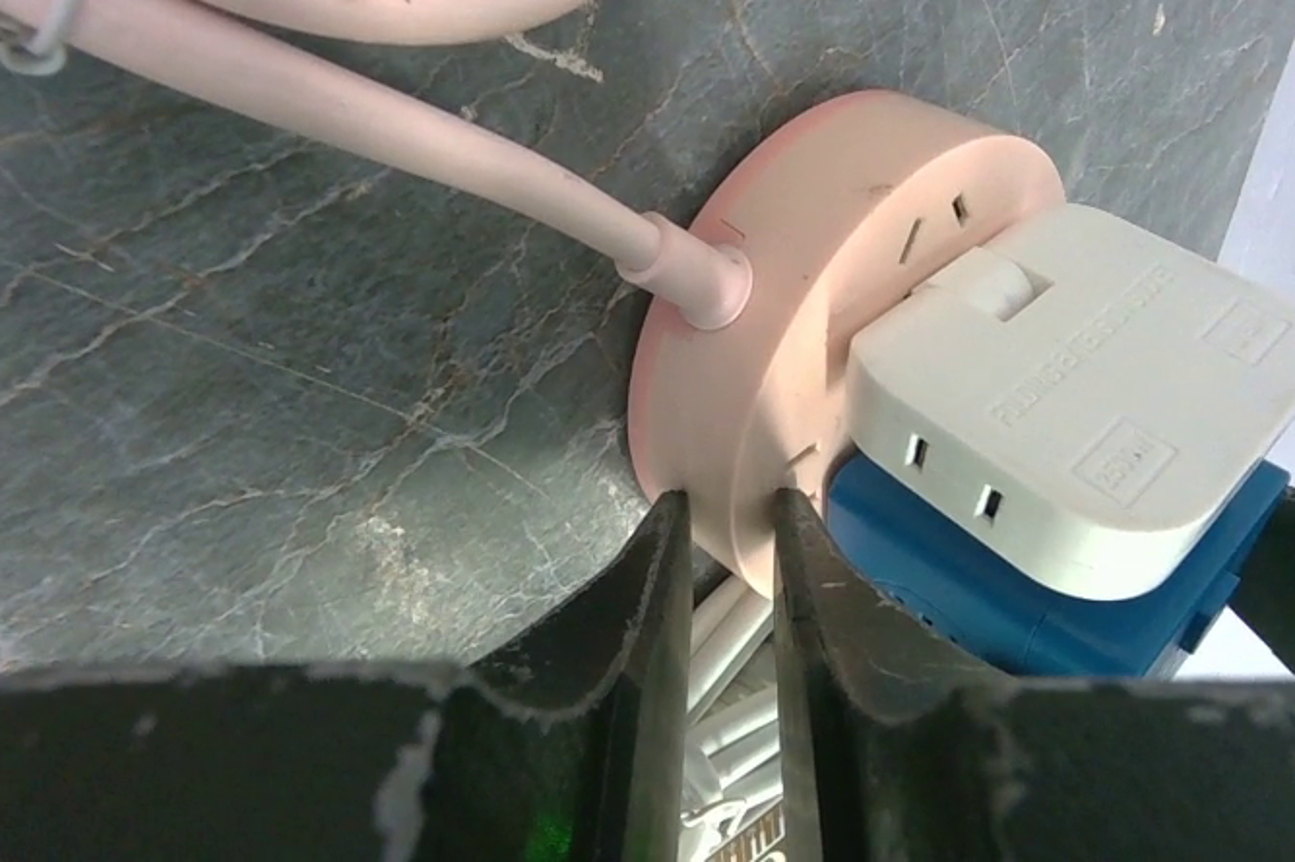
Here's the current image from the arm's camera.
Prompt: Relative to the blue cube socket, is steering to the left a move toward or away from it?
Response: away from

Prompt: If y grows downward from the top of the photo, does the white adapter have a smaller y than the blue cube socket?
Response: yes

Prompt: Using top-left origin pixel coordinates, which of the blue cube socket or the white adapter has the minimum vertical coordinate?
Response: the white adapter

